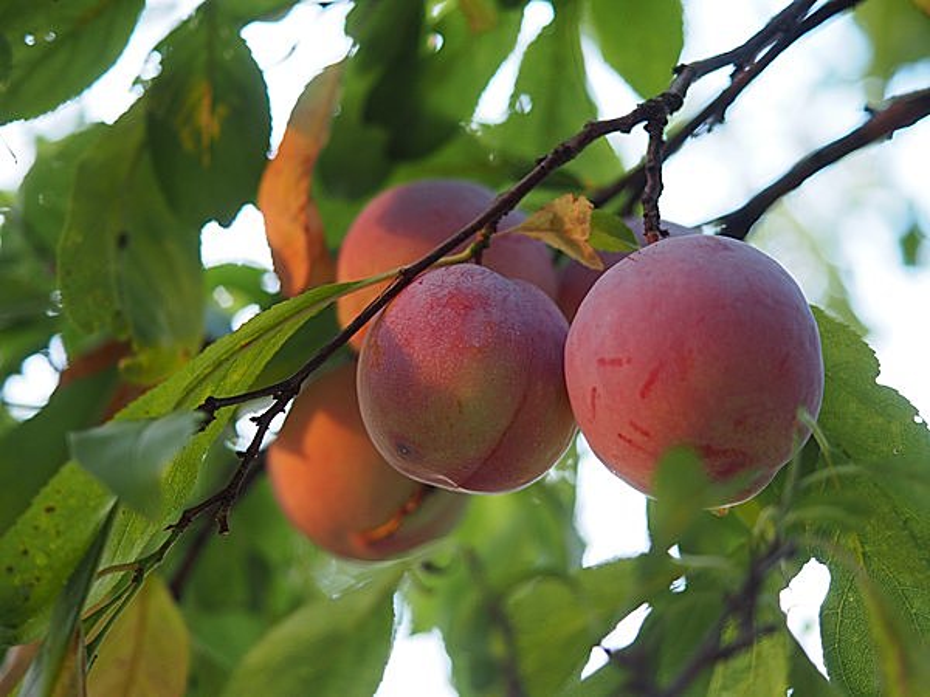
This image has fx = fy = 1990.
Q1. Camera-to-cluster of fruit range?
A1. 37.8 cm.

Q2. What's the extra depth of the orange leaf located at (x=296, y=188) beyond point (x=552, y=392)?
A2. About 11.4 cm.

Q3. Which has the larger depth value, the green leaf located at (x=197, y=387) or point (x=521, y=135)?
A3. Point (x=521, y=135) lies farther out.

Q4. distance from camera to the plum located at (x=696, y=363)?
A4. Around 34.7 cm.

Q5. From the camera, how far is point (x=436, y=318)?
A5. It's 37.8 cm away.

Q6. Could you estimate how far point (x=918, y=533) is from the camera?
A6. Point (x=918, y=533) sits about 39.8 cm away.

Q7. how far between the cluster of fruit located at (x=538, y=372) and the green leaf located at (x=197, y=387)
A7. Around 6.9 cm.

